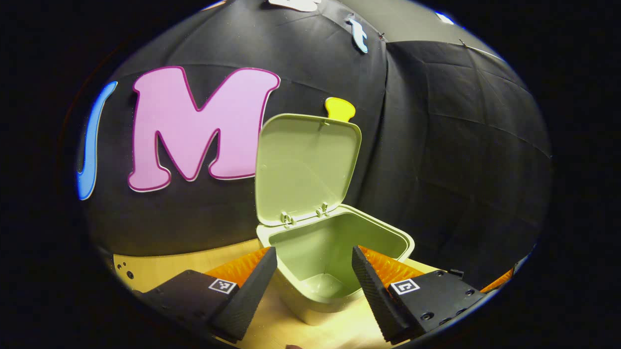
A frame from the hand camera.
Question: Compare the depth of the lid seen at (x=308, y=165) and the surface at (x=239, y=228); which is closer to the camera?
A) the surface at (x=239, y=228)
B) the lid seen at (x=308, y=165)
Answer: B

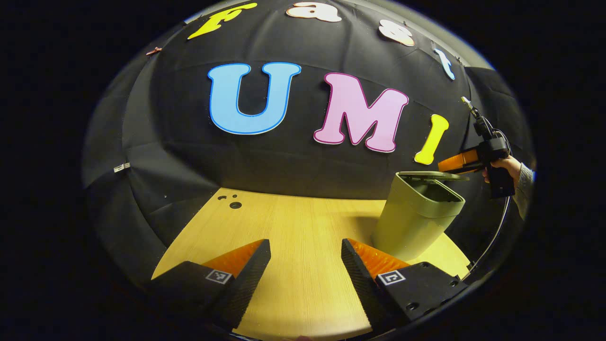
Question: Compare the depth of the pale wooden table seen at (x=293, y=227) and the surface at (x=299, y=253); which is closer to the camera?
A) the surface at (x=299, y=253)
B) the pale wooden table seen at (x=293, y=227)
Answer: A

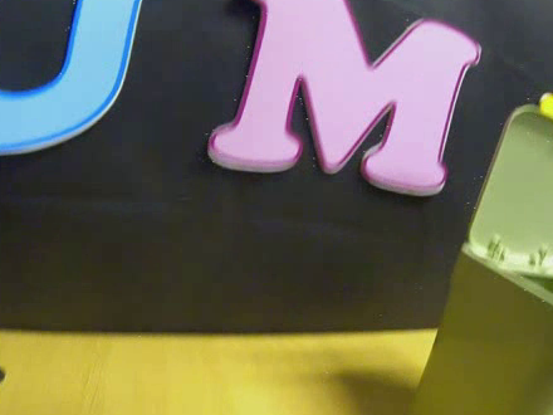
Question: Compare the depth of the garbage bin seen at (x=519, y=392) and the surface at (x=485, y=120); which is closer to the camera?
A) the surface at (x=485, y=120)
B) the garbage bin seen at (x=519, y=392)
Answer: B

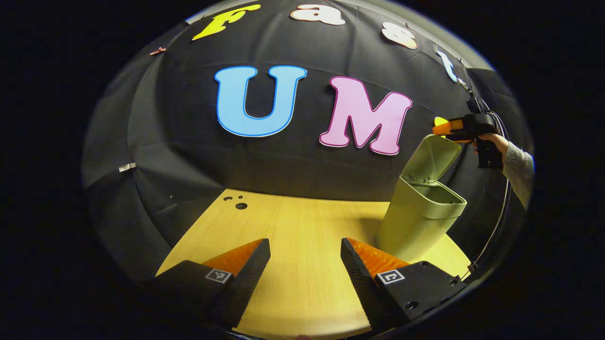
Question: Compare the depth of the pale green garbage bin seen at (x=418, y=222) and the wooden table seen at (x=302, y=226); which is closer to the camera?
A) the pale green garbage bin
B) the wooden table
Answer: A

